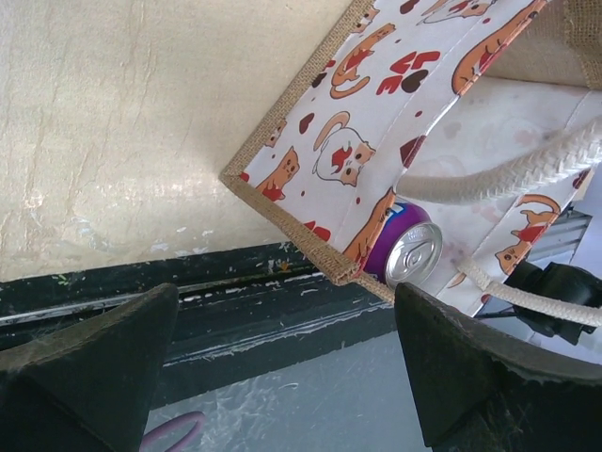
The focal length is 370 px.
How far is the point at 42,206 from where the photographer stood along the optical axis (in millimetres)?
223

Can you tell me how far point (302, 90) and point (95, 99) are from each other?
0.14m

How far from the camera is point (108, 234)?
251 mm

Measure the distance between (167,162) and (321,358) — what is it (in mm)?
281

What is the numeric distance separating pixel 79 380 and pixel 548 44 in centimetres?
28.7

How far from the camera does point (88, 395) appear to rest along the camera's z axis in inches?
3.43

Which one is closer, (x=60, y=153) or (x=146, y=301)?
(x=146, y=301)

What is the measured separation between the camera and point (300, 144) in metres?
0.24

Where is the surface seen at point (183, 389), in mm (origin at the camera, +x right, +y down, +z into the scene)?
(-111, 146, 332)

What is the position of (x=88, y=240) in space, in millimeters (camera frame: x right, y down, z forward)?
(-147, 8, 245)

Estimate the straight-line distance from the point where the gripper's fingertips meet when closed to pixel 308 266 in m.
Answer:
0.23

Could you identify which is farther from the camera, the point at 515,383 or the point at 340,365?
the point at 340,365

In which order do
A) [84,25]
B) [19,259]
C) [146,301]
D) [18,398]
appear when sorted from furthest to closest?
1. [19,259]
2. [84,25]
3. [146,301]
4. [18,398]

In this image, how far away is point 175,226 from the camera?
0.27m

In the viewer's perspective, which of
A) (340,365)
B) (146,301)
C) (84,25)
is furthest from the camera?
(340,365)

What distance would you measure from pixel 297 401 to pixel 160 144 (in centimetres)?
33.2

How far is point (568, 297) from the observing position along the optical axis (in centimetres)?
42.2

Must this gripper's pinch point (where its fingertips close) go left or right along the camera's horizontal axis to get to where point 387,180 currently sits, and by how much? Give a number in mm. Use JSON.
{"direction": "right", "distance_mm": 44}

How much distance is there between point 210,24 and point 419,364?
0.23m

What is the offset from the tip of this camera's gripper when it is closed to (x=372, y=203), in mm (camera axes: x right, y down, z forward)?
(39, -36, 21)

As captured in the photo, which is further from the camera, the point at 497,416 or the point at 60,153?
the point at 60,153

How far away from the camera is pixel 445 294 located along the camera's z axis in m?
0.26

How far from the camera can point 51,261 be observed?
0.24m

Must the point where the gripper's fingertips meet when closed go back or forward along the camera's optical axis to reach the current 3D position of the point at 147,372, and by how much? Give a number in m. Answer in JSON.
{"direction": "back", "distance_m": 0.028}

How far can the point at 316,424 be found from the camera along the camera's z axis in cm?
47.2

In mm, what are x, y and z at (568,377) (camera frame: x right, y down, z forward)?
(40, 23, 55)

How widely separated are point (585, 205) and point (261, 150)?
68.0 centimetres
